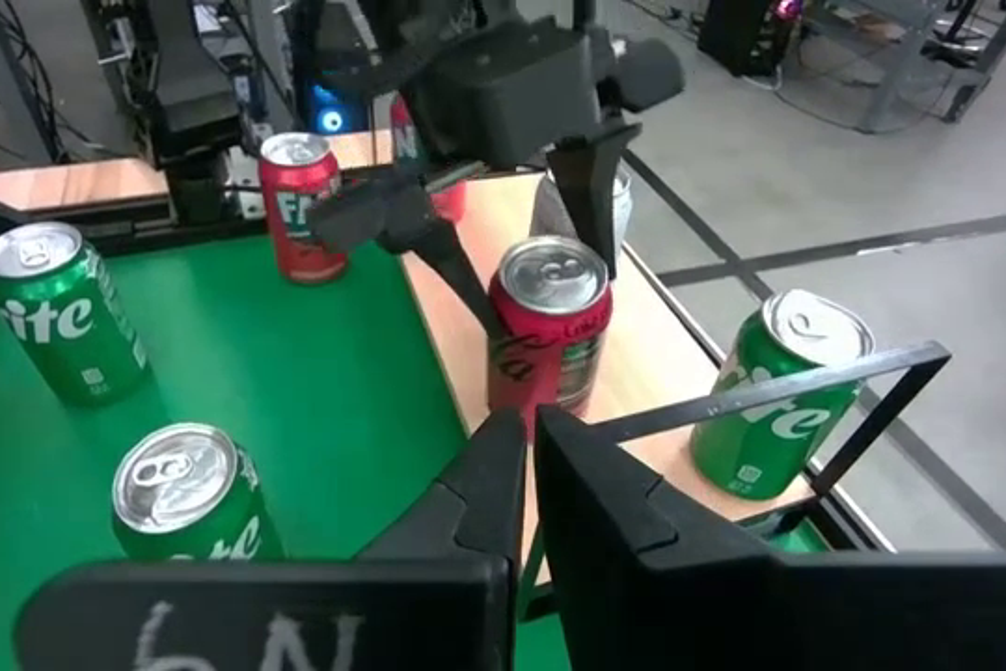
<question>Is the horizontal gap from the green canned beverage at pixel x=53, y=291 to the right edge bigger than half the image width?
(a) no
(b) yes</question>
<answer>b</answer>
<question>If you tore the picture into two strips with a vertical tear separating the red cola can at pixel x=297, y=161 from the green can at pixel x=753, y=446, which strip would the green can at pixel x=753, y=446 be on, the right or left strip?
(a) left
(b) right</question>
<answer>b</answer>
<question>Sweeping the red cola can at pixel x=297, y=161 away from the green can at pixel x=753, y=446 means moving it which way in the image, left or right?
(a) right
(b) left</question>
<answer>b</answer>
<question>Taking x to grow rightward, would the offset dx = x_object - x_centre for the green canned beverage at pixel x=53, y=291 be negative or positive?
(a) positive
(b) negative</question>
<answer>b</answer>
